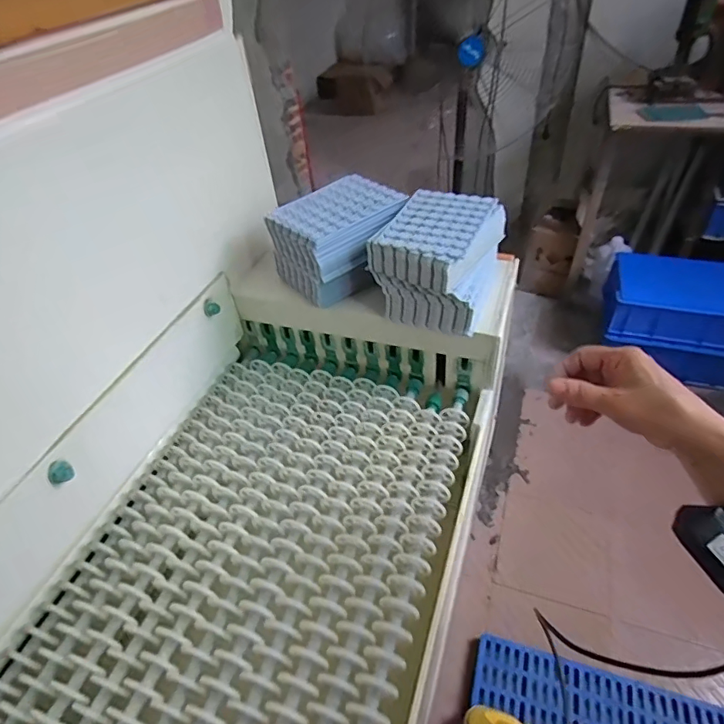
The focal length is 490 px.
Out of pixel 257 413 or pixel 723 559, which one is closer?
pixel 723 559

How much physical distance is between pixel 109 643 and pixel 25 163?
0.555m

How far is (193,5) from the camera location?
0.609 m

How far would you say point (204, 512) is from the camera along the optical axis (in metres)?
0.600

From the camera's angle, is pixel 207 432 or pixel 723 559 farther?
pixel 207 432

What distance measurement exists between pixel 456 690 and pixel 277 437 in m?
0.914

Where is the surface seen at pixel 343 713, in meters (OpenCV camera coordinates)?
(-0.017, 0.314, 0.436)

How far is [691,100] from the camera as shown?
5.589 ft

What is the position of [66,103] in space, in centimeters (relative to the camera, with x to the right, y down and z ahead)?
(-36.7, -32.1, 60.5)

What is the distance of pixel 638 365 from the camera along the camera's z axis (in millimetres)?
390

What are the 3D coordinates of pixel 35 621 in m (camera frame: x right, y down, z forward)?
(-0.348, 0.278, 0.523)

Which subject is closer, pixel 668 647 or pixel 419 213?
pixel 419 213

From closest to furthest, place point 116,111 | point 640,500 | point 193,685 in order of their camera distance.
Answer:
1. point 193,685
2. point 116,111
3. point 640,500

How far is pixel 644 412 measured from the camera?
38.0cm

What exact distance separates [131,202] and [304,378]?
0.351 metres

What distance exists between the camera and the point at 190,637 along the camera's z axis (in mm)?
495

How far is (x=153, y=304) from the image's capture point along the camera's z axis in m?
0.739

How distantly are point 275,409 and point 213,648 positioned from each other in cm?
31.4

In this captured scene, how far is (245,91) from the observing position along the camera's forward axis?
70.7 centimetres

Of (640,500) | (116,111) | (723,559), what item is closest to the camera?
(723,559)

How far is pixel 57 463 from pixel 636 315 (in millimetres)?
1829

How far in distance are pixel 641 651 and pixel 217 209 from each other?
1396 millimetres

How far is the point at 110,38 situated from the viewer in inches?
23.33
